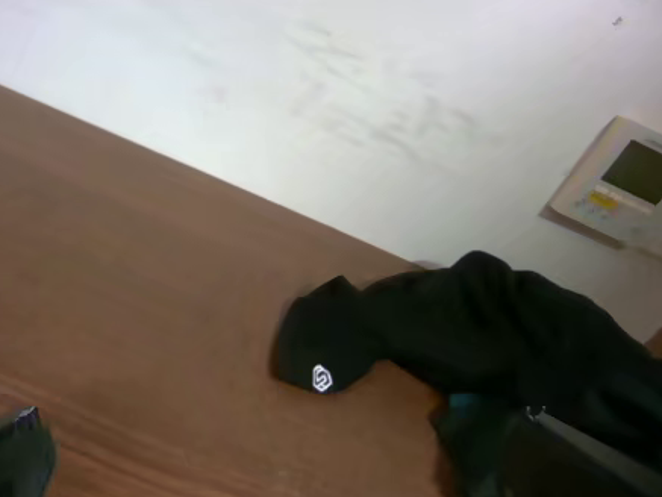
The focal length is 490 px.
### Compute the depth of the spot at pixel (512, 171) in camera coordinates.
Estimated at 61.4 cm.

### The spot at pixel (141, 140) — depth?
The spot at pixel (141, 140) sits about 57.9 cm away.

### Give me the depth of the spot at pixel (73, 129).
It's 53.5 cm away.

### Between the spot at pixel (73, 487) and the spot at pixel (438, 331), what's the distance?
Estimated: 31.2 cm.

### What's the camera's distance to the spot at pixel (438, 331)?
The camera is 44.3 cm from the spot at pixel (438, 331).

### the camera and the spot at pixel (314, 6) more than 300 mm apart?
Yes.

